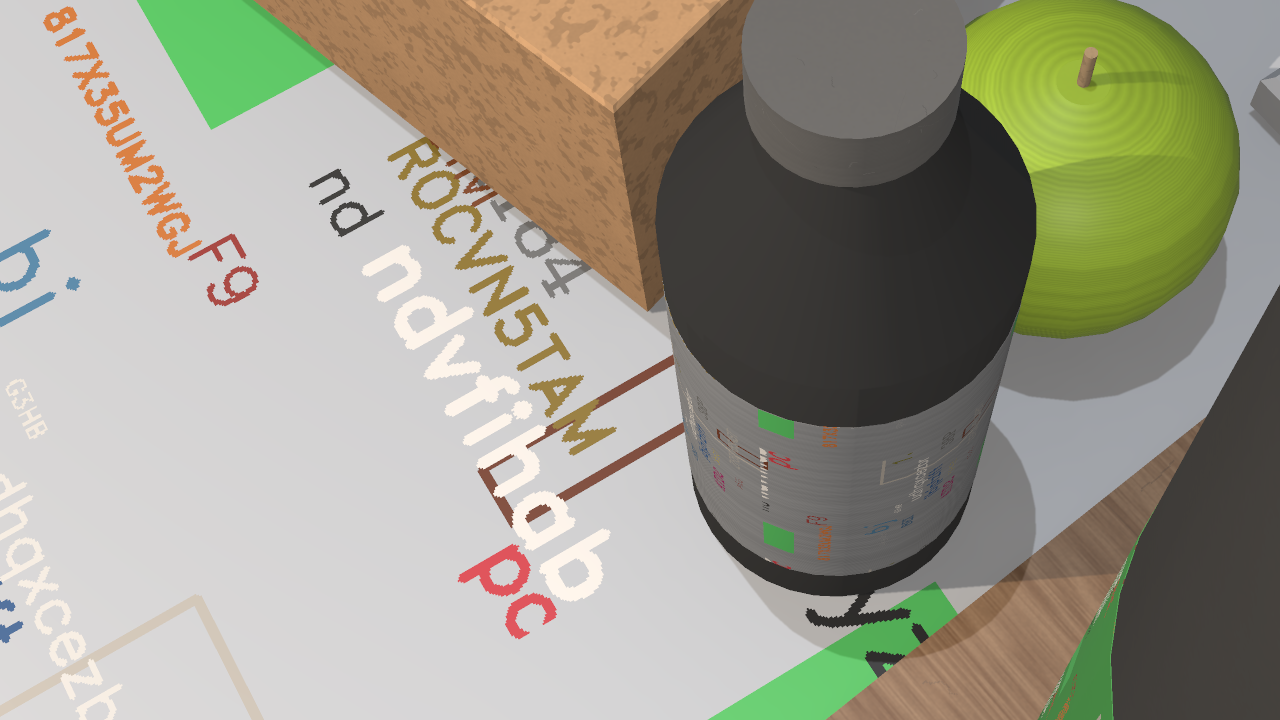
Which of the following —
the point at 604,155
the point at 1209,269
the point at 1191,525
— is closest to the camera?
the point at 1191,525

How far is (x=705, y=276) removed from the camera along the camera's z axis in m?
0.278

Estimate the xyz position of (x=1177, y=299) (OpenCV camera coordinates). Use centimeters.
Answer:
(11.8, -1.3, 40.0)

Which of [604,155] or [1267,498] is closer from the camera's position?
[1267,498]

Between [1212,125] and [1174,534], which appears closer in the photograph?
[1174,534]

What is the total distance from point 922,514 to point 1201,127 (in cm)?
9.2

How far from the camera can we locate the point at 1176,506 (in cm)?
18.3

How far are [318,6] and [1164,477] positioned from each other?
8.37 inches

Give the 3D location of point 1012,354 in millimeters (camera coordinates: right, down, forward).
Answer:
(81, -1, 398)

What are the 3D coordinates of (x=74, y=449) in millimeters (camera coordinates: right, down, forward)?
(-125, 20, 406)

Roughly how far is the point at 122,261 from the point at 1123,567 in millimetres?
272

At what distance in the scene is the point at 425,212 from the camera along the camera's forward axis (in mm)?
423

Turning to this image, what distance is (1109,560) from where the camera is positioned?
37.6 cm

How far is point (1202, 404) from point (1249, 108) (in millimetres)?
75

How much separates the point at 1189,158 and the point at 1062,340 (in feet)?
0.202

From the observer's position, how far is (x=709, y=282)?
10.94 inches

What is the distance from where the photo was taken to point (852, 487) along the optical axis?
31.8 centimetres

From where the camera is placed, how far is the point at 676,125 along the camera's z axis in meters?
0.356

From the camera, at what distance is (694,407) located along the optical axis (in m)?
0.323

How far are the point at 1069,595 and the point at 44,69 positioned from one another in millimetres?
272

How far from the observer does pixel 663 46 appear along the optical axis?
334 millimetres

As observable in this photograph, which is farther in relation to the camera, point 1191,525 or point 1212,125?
point 1212,125

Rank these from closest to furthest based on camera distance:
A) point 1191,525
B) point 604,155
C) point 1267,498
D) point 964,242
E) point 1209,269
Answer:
1. point 1267,498
2. point 1191,525
3. point 964,242
4. point 604,155
5. point 1209,269
